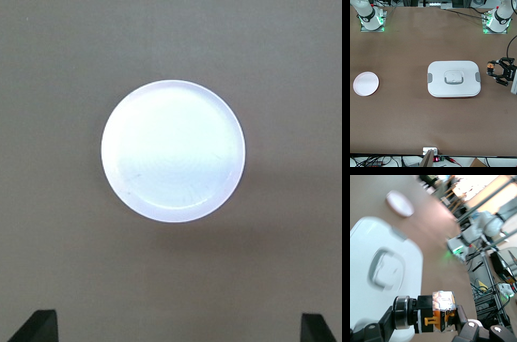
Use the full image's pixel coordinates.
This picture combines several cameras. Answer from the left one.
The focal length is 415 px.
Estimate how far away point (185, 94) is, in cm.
52.8
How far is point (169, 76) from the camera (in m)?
0.532
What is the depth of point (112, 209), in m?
0.566
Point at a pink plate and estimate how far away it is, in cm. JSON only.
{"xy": [173, 151], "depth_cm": 54.6}
